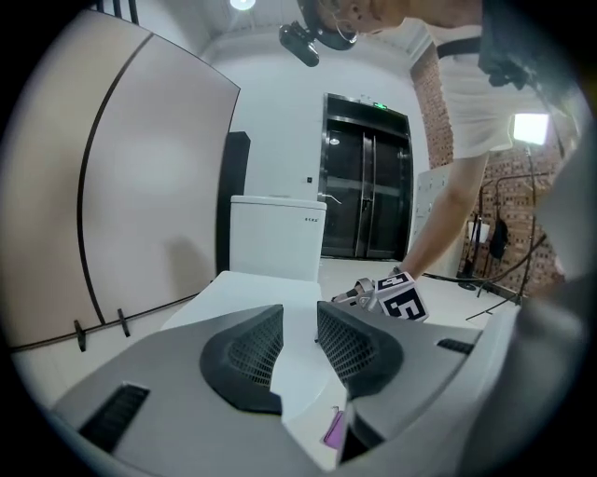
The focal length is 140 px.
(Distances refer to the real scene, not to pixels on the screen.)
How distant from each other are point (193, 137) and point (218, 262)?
0.932 m

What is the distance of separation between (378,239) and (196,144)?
2.996 meters

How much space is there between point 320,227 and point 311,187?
78.33 inches

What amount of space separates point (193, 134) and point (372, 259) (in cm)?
305.8

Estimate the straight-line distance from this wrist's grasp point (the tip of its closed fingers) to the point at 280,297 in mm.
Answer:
298

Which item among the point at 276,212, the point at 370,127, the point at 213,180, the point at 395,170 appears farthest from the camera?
the point at 395,170

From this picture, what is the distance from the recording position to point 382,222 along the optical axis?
2.537 metres

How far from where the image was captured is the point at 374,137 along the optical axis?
2316 millimetres

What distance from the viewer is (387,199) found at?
2489mm

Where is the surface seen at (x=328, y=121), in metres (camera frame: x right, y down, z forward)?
(0.540, -2.115, 2.194)

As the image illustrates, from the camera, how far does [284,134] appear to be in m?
2.198

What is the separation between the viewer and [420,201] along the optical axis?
2177 millimetres

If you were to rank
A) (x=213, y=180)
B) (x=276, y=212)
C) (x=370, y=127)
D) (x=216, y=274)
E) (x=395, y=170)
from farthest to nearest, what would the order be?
(x=395, y=170) → (x=370, y=127) → (x=216, y=274) → (x=213, y=180) → (x=276, y=212)

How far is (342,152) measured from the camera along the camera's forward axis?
93.10 inches

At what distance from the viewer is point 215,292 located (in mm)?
355

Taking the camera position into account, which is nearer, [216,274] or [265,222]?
[265,222]

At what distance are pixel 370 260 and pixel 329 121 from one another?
9.032 ft

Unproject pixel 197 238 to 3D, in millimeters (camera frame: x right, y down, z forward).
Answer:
(-722, 27, 864)

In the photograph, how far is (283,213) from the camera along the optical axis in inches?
18.99

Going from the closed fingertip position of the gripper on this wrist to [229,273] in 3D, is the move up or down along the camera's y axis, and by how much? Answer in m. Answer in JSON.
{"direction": "down", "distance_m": 0.085}

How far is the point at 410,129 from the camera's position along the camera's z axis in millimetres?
2143

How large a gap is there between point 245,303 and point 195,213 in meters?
0.822

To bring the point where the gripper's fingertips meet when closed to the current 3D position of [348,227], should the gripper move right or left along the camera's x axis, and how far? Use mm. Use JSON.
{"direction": "right", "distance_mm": 894}

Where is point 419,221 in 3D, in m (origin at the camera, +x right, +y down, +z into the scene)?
(2.270, -0.248, 2.206)

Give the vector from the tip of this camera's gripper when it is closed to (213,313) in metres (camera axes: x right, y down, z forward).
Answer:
(-0.215, 0.137, 0.169)

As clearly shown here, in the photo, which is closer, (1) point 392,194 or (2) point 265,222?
(2) point 265,222

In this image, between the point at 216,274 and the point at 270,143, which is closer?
the point at 216,274
